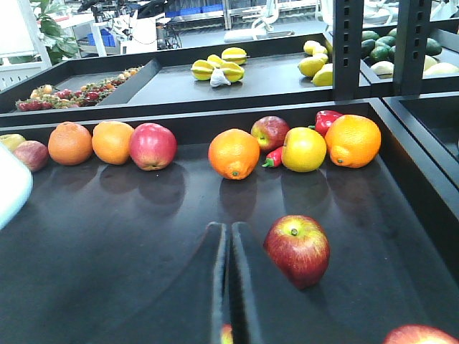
> How far must the fingertips go to be at the red apple at (295, 243)?
[1] 29 centimeters
[2] 14 centimeters
[1] 29 centimeters
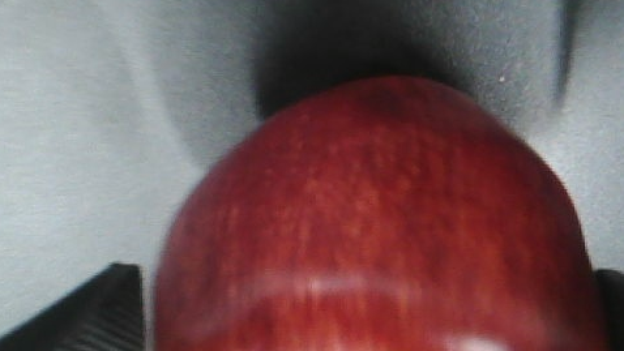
> How far must the fingertips go to be at the red apple at (379, 309)?
[1] 2 centimeters
[2] 1 centimeter
[3] 8 centimeters
[4] 4 centimeters
[4] 4 centimeters
